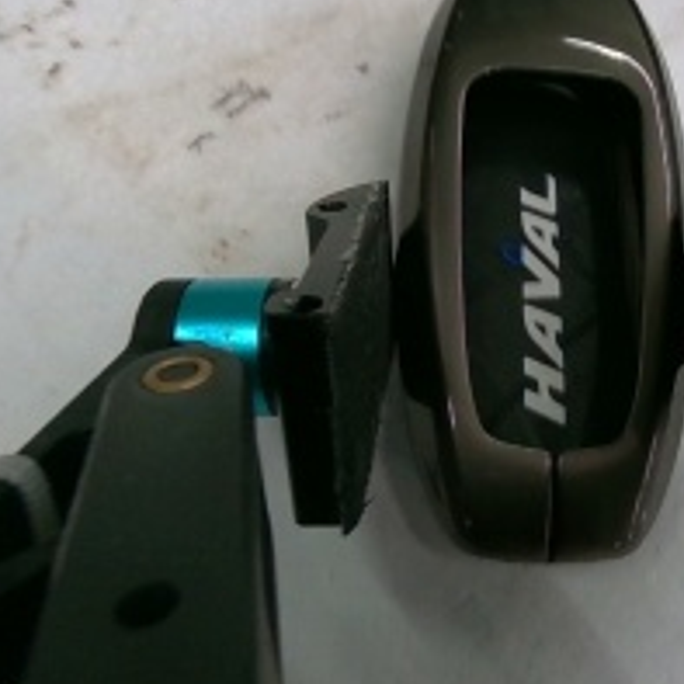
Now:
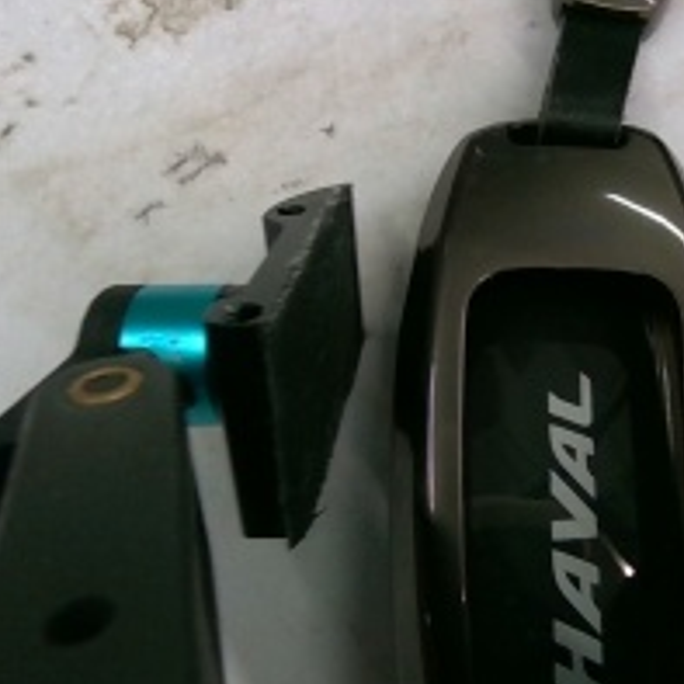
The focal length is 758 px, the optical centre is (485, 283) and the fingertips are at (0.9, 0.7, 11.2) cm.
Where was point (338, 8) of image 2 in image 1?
out of view
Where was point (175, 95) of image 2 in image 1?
[215, 37]
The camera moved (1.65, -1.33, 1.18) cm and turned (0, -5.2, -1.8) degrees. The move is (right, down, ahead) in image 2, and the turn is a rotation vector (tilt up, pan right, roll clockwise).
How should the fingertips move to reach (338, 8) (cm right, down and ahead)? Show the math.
In image 1: out of view, so can't triangulate
Estimated depth ~ 12.6 cm
Right of the camera = (x - centre x) * depth / focal length = (338 - 485) * 12.6 / 758 = -2.4 cm
Down from the camera = (y - centre y) * depth / focal length = (8 - 283) * 12.6 / 758 = -4.6 cm
Offset = (right, down, depth) - fingertips = (-2.4, -4.6, 12.6) - (0.9, 0.7, 11.2) = (-3.3, -5.3, 1.4) cm
If I closed now, would that point be between the fingertips? no
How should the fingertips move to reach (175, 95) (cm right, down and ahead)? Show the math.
In image 1: (215, 37)
Lens distortion: small
Corrected for the turn = (215, 37) rotated by (0, 5.2, 1.8) degrees = (298, 37)
Parallax in x = 298 - 175 = 123 px
Pixels from centre = 298 - 485 = -187 px
Depth = (focal length * move right - pixels from centre * move ahead) / parallax = (758 * 1.65 - (-187) * 1.18) / 123 = (1250.7 - (-220.66)) / 123 = 1471.36 / 123 = 12.0 cm
Right of the camera = (x - centre x) * depth / focal length = (175 - 485) * 12.0 / 758 = -4.9 cm
Down from the camera = (y - centre y) * depth / focal length = (95 - 283) * 12.0 / 758 = -3.0 cm
Offset = (right, down, depth) - fingertips = (-4.9, -3.0, 12.0) - (0.9, 0.7, 11.2) = (-5.8, -3.7, 0.8) cm
If I closed now, would that point be between the fingertips? no
